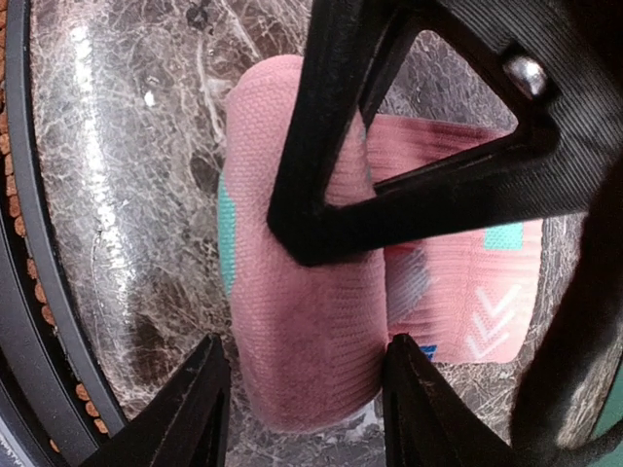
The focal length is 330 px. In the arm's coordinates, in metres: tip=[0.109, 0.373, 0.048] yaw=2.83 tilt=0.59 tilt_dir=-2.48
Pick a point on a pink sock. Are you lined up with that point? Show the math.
Pink sock: at (312, 335)
Where the gripper would land: (306, 353)
Offset right in the picture ≈ -0.002 m
Offset up in the picture ≈ 0.011 m
Picture right, in the arm's axes = (cos(yaw), sin(yaw)) = (cos(2.83), sin(2.83)) = (-0.952, 0.307)
Picture up, in the arm's axes = (-sin(yaw), cos(yaw)) = (-0.307, -0.952)
Move = offset right * picture right + offset up * picture up = -0.002 * (-0.952, 0.307) + 0.011 * (-0.307, -0.952) = (-0.001, -0.011) m
New position = tip + move = (0.109, 0.373) + (-0.001, -0.011) = (0.108, 0.362) m
Length of the move = sqrt((-0.001)^2 + (-0.011)^2) = 0.011 m
Lined up (within 0.02 m)? 0.011 < 0.02, so yes
